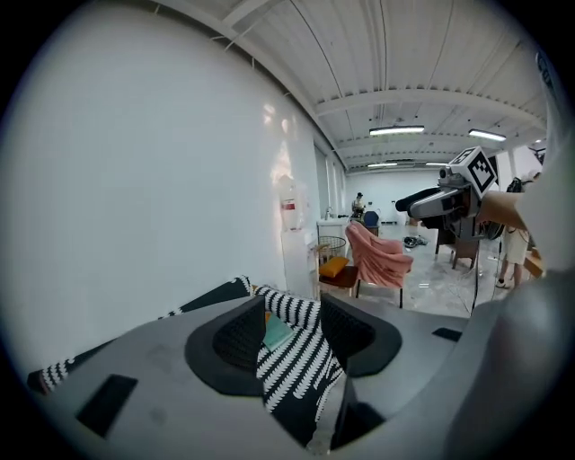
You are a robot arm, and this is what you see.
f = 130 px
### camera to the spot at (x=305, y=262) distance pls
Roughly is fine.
about 128 cm

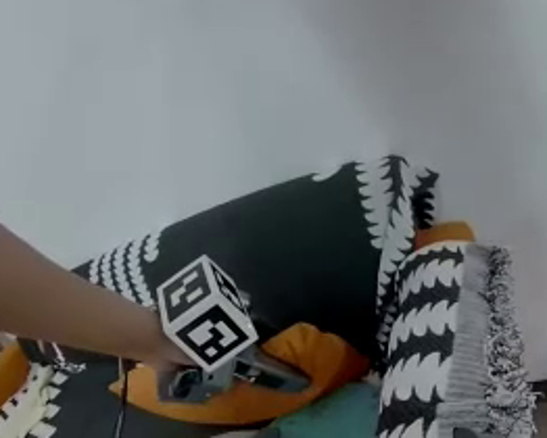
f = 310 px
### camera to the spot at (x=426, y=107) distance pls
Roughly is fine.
about 39 cm

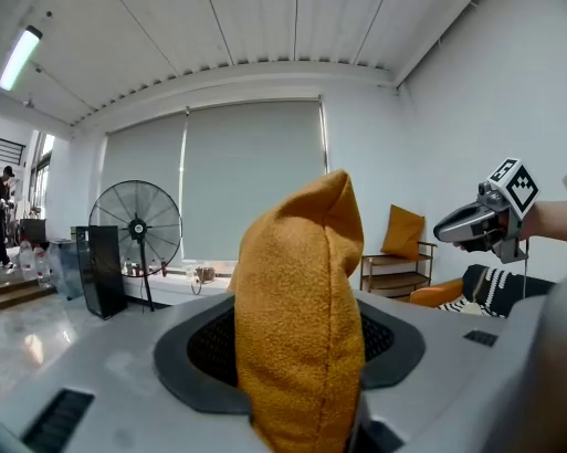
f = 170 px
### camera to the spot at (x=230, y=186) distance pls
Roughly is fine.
about 174 cm

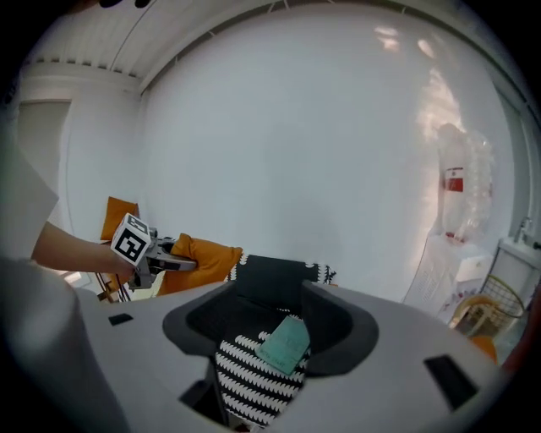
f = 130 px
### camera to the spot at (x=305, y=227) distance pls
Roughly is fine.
about 64 cm

